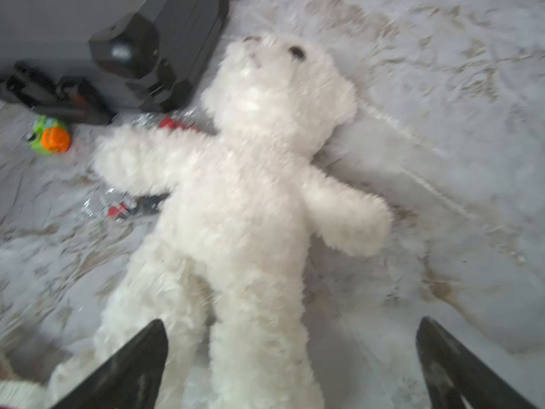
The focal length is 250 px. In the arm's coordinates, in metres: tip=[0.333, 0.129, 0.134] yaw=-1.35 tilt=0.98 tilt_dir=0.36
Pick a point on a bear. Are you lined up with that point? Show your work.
Bear: at (249, 182)
Going straight down, the gripper lands at: (321, 332)
Error right in the picture ~ -0.036 m
Error up in the picture ~ 0.084 m
Picture right, in the arm's axes = (cos(yaw), sin(yaw)) = (cos(-1.35), sin(-1.35)) = (0.219, -0.976)
Picture up, in the arm's axes = (-sin(yaw), cos(yaw)) = (0.976, 0.219)
Move = error right * picture right + error up * picture up = -0.036 * (0.219, -0.976) + 0.084 * (0.976, 0.219) = (0.074, 0.054) m
New position = tip + move = (0.333, 0.129) + (0.074, 0.054) = (0.407, 0.183) m
Distance to move = sqrt(0.074**2 + 0.054**2) = 0.092 m
Lined up (within 0.02 m)? 0.092 >= 0.02, so no
